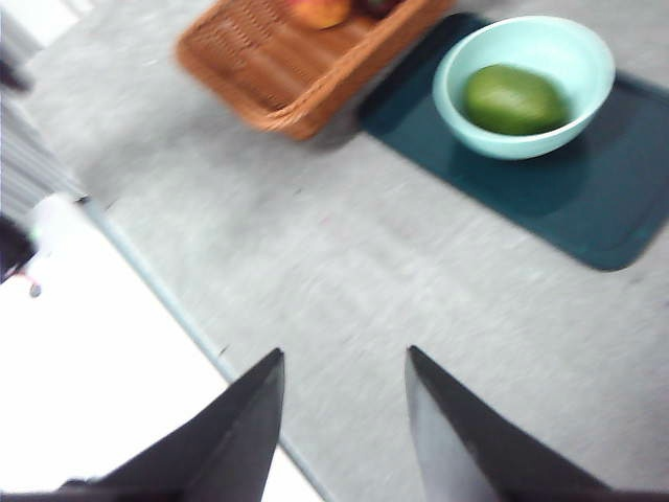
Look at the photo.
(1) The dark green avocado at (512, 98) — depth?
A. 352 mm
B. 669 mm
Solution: A
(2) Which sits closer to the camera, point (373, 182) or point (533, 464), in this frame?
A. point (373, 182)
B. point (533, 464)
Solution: B
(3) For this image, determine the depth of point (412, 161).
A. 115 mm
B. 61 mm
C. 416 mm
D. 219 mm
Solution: C
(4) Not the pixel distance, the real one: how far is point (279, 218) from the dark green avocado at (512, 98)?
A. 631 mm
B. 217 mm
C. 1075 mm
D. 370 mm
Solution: B
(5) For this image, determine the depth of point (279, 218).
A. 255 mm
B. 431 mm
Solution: B
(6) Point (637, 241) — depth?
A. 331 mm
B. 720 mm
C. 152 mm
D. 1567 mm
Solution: A
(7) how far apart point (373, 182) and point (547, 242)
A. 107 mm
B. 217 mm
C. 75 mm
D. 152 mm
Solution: D
